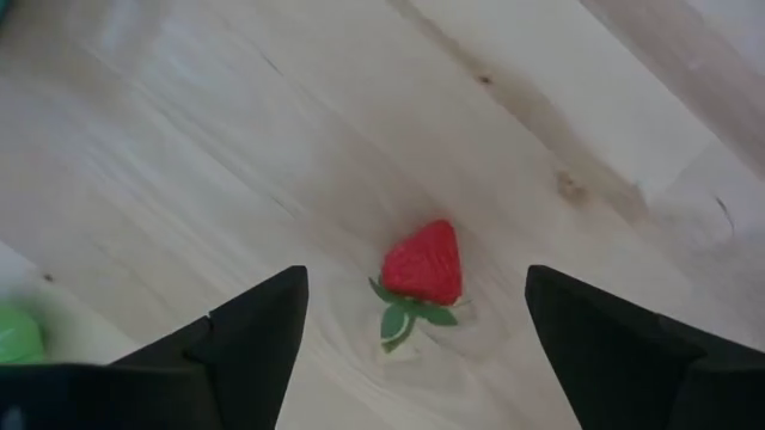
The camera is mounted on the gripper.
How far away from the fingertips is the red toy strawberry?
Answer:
Around 3.4 centimeters to the red toy strawberry.
